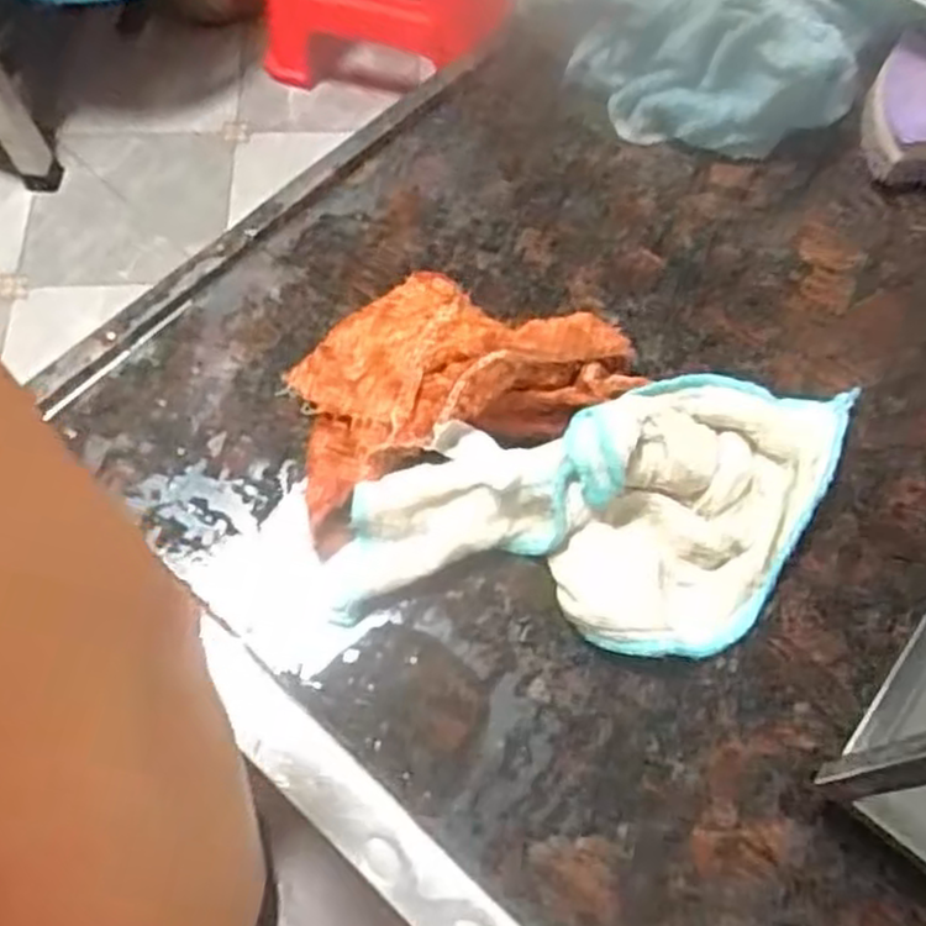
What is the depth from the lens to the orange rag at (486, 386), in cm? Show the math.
Opposite edges: (305, 503), (629, 337)
True span across the line of sight ≈ 14.5 cm
Span in the image = √((629 − 305)² + (503 − 337)²) = 364 px
Focal length ≈ 950 px
Depth = focal length × true span ÷ span in the image = 950 × 14.5 ÷ 364 = 37.8 cm
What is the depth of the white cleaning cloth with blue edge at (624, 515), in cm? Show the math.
Opposite edges: (354, 488), (804, 531)
True span across the line of sight ≈ 17.0 cm
Span in the image = √((804 − 354)² + (531 − 488)²) = 452 px
Depth = focal length × true span ÷ span in the image = 950 × 17.0 ÷ 452 = 35.7 cm
